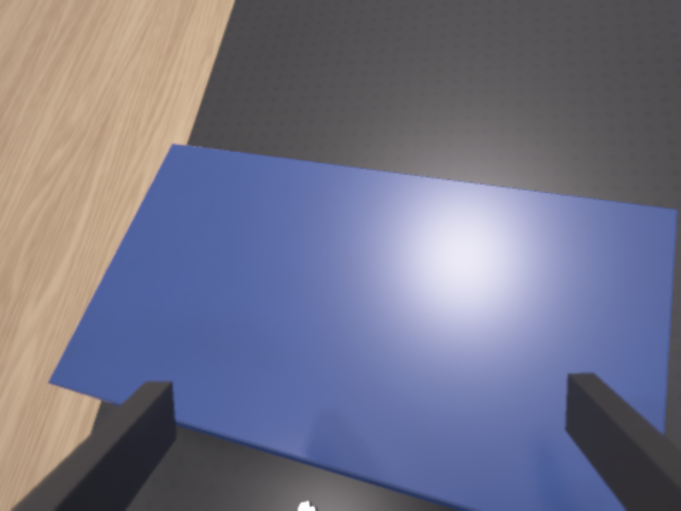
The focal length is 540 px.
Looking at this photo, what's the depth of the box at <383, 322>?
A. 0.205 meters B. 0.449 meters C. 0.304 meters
A

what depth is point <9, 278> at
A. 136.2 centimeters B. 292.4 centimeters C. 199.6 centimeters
A

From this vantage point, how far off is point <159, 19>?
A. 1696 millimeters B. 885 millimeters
A

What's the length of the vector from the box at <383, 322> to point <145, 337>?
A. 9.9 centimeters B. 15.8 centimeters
A

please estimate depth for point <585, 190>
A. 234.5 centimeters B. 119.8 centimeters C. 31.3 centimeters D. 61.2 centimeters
C

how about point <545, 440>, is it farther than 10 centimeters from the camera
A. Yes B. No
A

